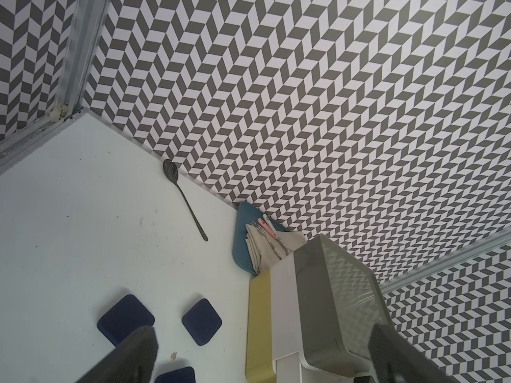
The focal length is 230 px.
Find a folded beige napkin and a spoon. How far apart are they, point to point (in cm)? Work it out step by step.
Folded beige napkin: at (259, 247), depth ≈ 58.4 cm
Spoon: at (184, 196), depth ≈ 52.9 cm
Difference across the image ≈ 21.4 cm
Depth difference = 58.4 − 52.9 = 5.5 cm
Distance = √(difference across the image² + depth difference²) = √(21.4² + 5.5²) = 22.1 cm
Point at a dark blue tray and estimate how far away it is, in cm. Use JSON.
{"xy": [244, 231], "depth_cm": 61.0}
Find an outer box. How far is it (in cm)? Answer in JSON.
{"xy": [125, 319], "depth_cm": 32.6}
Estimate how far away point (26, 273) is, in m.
0.301
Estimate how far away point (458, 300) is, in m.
0.779
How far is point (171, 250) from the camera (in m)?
0.448
